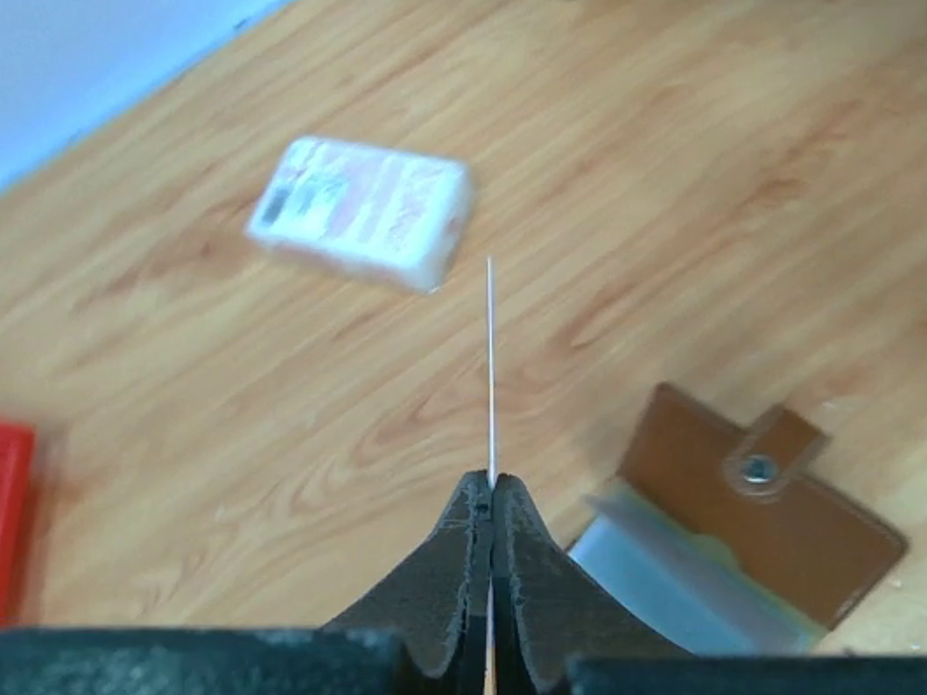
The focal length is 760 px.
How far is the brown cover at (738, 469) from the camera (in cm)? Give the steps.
Real size: about 10.8 cm
Opposite edges: (650, 402), (880, 577)
Apparent size = sqrt((880 - 650)^2 + (577 - 402)^2) = 289 px
Depth = focal length * real size / apparent size = 760 * 10.8 / 289 = 28.4 cm
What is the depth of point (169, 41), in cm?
53.4
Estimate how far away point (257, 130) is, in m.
0.487
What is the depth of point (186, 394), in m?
0.419
